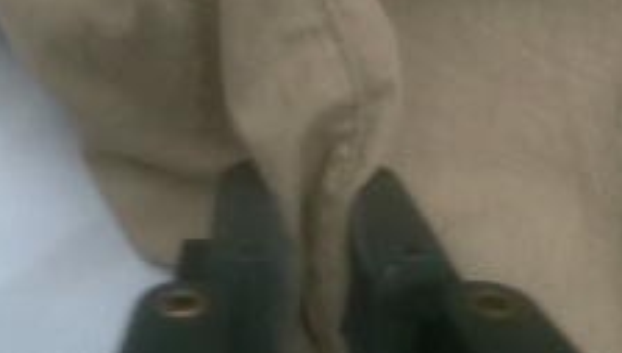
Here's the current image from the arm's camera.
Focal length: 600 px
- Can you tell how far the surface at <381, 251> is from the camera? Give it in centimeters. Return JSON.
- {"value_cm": 7.8}
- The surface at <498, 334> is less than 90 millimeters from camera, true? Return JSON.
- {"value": true}
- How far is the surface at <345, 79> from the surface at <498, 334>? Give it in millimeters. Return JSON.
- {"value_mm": 43}
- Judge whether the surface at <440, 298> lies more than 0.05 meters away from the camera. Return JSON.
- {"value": true}
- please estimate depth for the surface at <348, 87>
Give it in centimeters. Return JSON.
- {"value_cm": 9.2}
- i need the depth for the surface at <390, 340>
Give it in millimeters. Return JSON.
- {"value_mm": 73}
